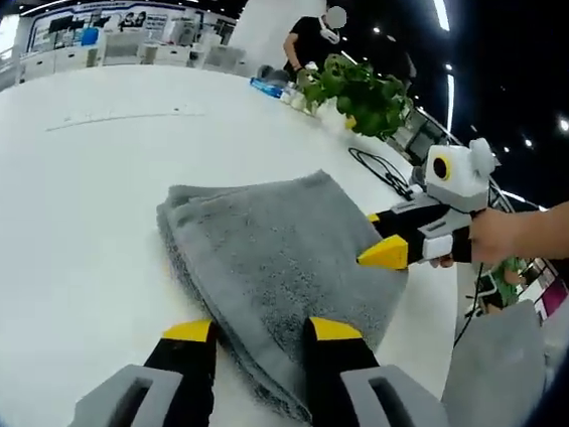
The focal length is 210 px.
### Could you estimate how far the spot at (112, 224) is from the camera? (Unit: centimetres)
I'd say 12.5 cm.

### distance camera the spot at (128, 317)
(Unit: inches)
That's 3.5 in.

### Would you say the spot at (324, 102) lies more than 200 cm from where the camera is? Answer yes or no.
No.

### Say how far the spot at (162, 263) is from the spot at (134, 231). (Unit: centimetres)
Roughly 3.6 cm in a straight line.

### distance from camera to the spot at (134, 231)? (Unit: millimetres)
Roughly 132 mm from the viewpoint.

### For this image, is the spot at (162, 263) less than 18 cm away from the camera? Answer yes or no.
Yes.

